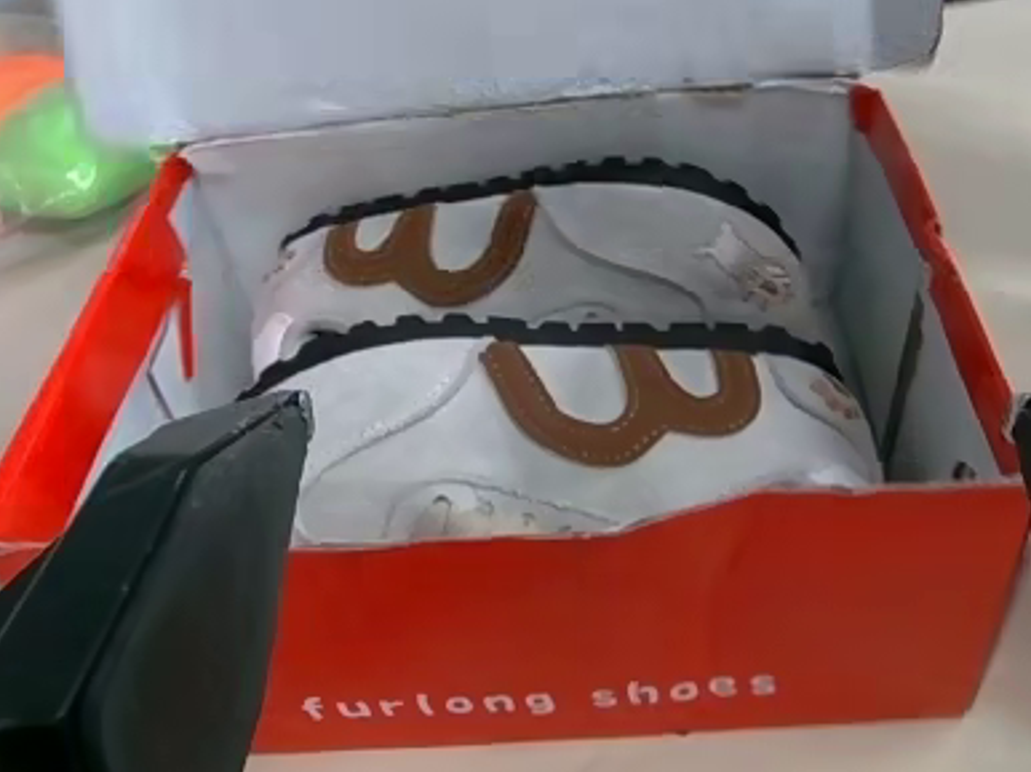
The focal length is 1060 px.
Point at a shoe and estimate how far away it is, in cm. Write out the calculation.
Position in the image: (615, 241)
Edges: (271, 274), (794, 246)
Apparent size = √((794 − 271)² + (274 − 246)²) = 524 px
True size ≈ 13.3 cm
Depth = focal length × true size ÷ apparent size = 1060 × 13.3 ÷ 524 = 26.9 cm
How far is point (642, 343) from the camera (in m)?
0.23
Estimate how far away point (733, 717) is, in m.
0.22
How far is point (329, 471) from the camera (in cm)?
21.9
